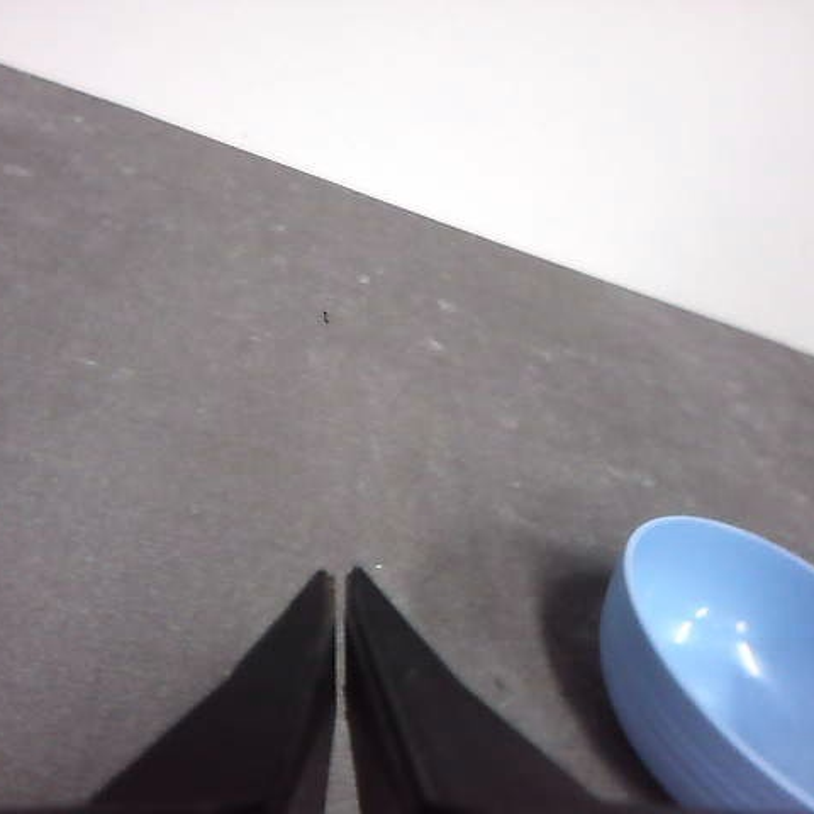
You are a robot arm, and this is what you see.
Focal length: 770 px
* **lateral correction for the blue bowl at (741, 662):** Right.
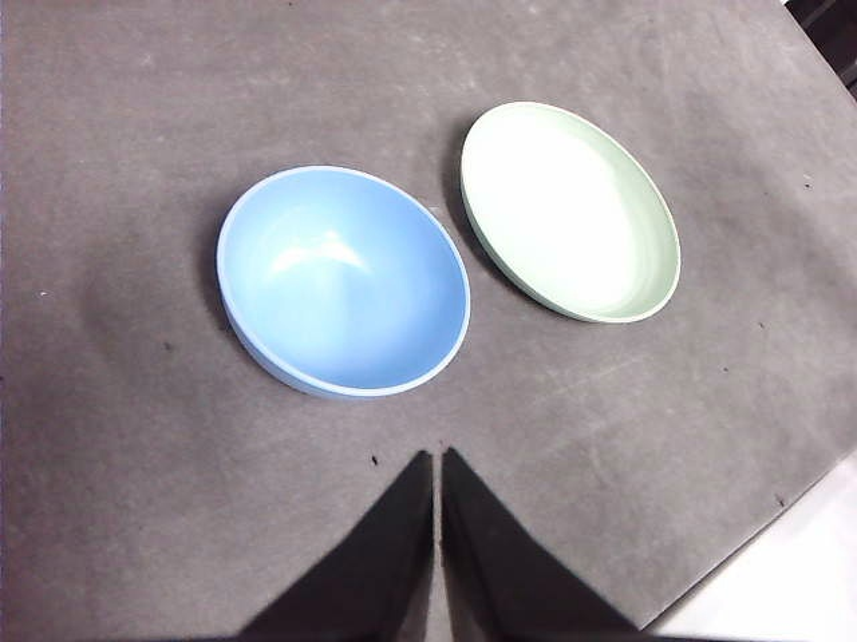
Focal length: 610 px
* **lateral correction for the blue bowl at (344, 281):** Left.
